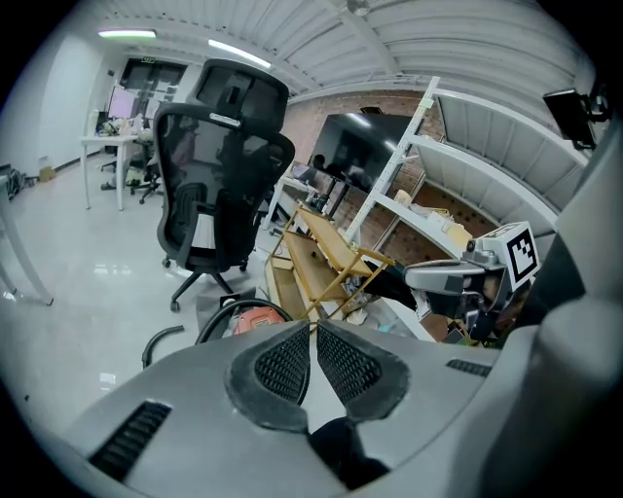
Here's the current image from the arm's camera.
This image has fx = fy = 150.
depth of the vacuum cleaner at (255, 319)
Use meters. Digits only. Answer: 0.493
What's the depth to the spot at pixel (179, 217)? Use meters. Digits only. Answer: 0.488
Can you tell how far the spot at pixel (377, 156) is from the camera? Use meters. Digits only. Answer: 1.024
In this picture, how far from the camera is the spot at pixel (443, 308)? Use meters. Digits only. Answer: 0.172
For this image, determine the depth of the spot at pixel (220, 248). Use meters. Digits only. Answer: 0.611
